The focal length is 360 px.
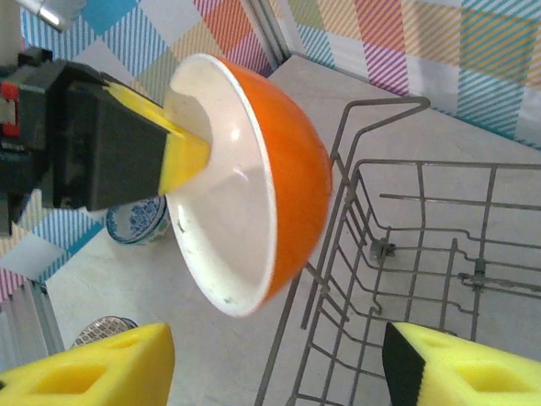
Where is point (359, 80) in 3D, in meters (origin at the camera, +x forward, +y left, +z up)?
(0.667, -0.165, 0.227)

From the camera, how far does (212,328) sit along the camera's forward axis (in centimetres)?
51.3

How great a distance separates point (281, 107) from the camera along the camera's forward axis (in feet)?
0.459

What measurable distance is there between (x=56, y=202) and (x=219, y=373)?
379 millimetres

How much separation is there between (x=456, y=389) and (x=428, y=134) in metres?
0.543

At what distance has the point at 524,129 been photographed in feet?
1.567

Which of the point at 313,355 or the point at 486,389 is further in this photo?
the point at 313,355

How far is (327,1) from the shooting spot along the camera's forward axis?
0.589 meters

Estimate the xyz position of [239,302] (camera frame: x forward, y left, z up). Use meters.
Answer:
(0.170, 0.015, -0.047)

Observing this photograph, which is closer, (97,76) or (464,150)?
(97,76)

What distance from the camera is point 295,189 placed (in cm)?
13.0

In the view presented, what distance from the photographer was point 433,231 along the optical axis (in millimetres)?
462

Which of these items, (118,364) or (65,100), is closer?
(118,364)

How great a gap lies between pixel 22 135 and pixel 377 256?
0.390m

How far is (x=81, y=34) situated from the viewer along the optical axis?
0.581 metres

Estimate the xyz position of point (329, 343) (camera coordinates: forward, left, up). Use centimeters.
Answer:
(44.0, -7.2, -17.2)

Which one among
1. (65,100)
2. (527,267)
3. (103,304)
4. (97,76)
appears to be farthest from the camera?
(103,304)

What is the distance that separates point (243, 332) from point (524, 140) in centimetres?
46.6

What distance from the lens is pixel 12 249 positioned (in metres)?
0.687

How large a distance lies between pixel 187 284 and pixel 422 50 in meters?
0.497

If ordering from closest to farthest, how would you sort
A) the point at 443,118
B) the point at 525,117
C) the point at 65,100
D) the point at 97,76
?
1. the point at 65,100
2. the point at 97,76
3. the point at 525,117
4. the point at 443,118

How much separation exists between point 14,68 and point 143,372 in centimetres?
15.9

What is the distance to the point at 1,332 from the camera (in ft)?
2.238
